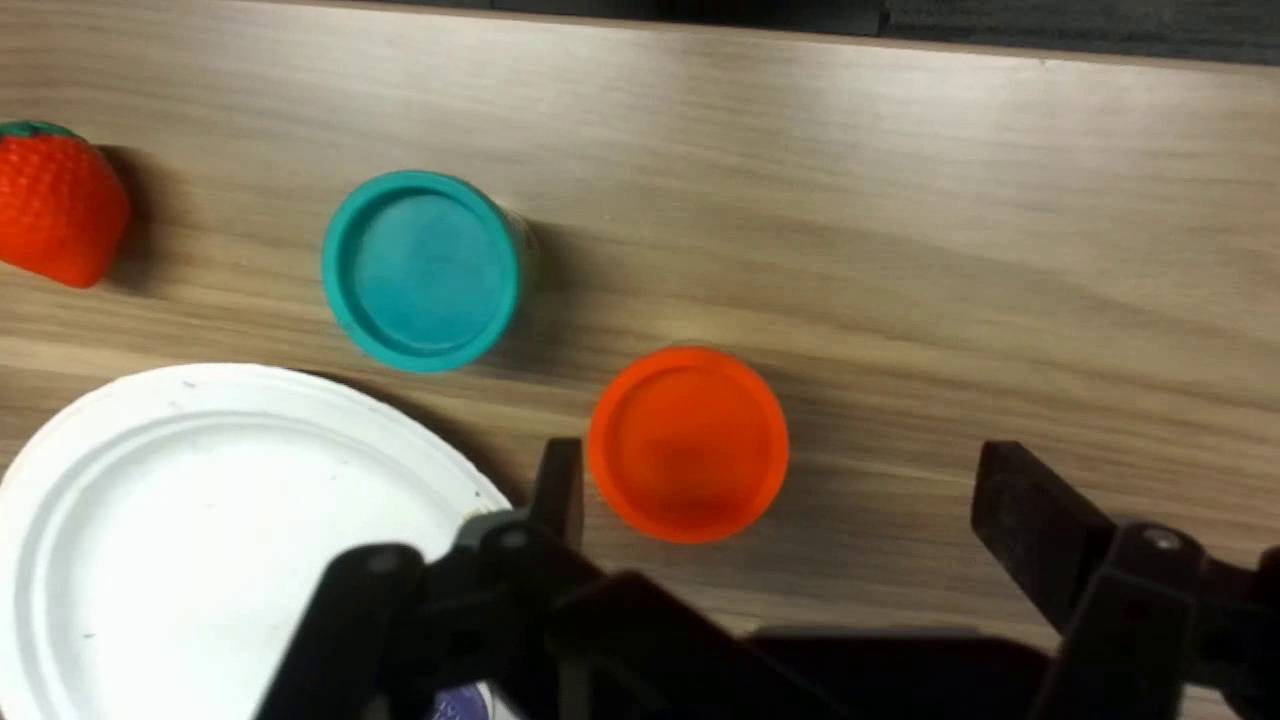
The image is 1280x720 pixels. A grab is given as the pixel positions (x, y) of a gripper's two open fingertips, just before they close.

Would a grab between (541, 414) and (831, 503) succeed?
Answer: Yes

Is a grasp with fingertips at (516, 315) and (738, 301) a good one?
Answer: No

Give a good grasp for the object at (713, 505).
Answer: [[570, 402], [817, 439]]

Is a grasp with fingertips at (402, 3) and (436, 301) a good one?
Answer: No

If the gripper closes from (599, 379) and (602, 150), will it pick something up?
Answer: No

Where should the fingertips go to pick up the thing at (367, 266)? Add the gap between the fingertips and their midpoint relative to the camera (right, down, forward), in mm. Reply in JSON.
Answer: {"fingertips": [[433, 139], [487, 387]], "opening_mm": 72, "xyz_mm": [-53, -28, 212]}

